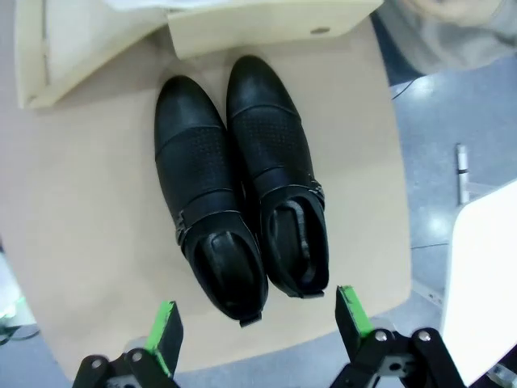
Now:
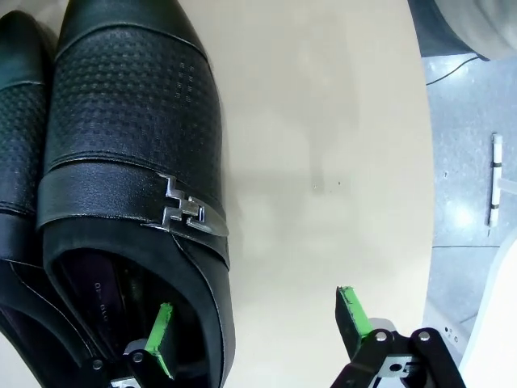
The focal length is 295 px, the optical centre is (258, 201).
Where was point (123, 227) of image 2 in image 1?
[304, 190]
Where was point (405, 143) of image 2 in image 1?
[387, 159]
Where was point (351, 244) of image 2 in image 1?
[365, 212]
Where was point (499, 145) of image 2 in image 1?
[463, 154]
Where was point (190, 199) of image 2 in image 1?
[315, 183]
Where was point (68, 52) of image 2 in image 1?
[241, 115]
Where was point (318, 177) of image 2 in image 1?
[347, 178]
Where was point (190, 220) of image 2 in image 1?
[318, 190]
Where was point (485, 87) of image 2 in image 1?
[447, 105]
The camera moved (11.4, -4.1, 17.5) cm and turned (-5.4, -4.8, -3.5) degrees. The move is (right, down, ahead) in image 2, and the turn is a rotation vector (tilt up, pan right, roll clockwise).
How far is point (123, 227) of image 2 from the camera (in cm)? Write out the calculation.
Match in image 1: (304, 190)
Lens distortion: too large to triangulate
Estimated depth ≈ 9.4 cm
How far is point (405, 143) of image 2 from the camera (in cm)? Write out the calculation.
Match in image 1: (387, 159)
Lens distortion: too large to triangulate
Estimated depth ≈ 18.8 cm
